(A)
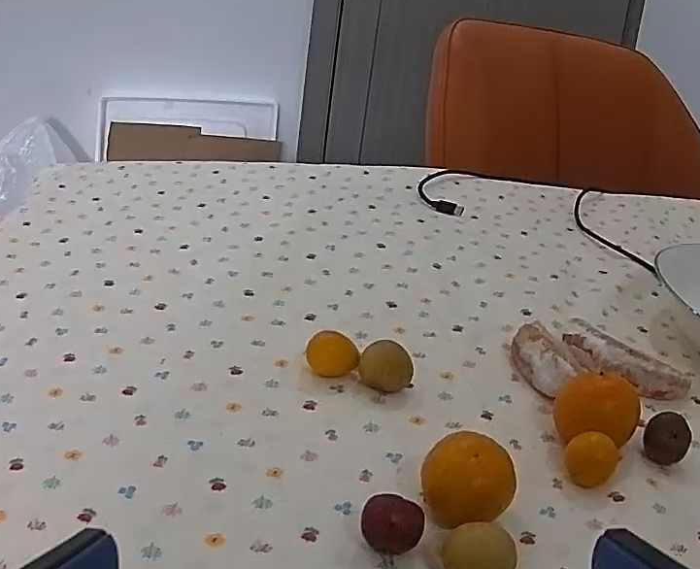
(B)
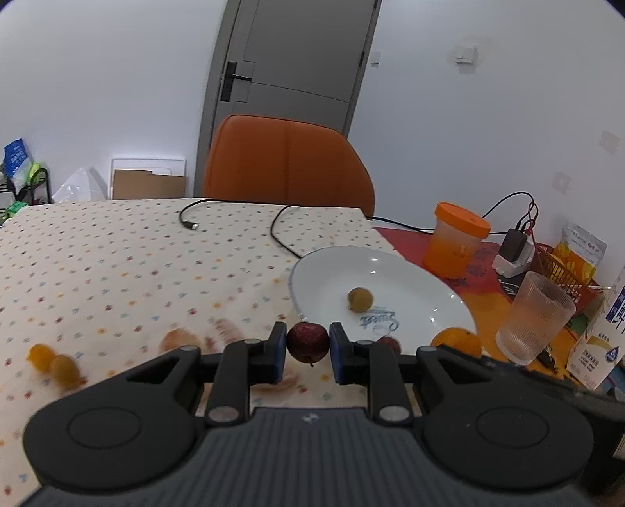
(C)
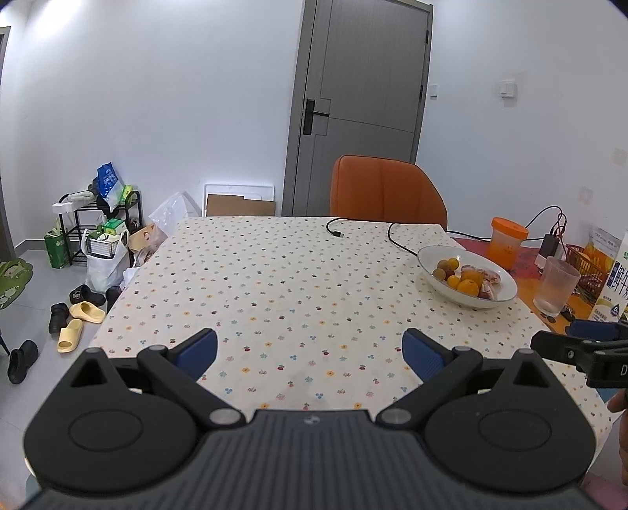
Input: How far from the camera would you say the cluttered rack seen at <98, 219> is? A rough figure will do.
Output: 165cm or so.
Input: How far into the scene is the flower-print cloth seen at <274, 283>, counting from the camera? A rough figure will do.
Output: About 46cm.
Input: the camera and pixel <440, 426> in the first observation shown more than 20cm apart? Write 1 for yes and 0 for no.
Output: 1
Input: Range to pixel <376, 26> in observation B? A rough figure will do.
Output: I'd estimate 135cm.
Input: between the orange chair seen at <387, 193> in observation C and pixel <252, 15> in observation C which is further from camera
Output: I think pixel <252, 15> in observation C.
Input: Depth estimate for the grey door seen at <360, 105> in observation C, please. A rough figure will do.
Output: Somewhere near 171cm.
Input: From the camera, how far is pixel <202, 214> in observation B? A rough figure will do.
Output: Around 46cm.
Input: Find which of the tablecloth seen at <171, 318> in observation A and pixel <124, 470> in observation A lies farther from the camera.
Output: The tablecloth seen at <171, 318> in observation A lies farther out.
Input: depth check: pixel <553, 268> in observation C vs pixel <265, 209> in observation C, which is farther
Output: Pixel <265, 209> in observation C lies farther out.
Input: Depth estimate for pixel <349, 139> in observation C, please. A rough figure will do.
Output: Estimated at 181cm.
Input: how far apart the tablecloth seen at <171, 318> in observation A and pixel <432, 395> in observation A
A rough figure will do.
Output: I get 16cm.
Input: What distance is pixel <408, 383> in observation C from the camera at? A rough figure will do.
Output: The depth is 29cm.
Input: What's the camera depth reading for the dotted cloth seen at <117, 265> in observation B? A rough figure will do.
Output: That's 29cm.
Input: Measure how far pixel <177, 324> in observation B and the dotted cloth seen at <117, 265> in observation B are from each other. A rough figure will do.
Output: It's about 13cm.
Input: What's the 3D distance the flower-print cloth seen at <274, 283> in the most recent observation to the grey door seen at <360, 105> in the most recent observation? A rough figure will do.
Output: roughly 169cm
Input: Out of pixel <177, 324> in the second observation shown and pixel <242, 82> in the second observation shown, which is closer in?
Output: Pixel <177, 324> in the second observation shown is closer to the camera.
